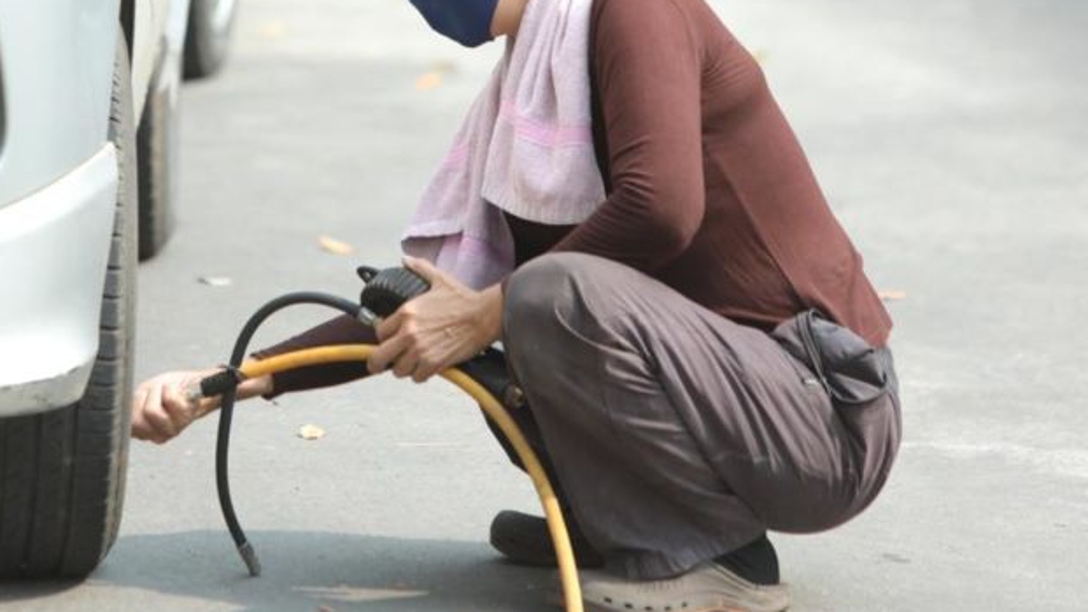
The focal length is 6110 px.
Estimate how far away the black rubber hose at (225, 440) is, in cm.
770.5
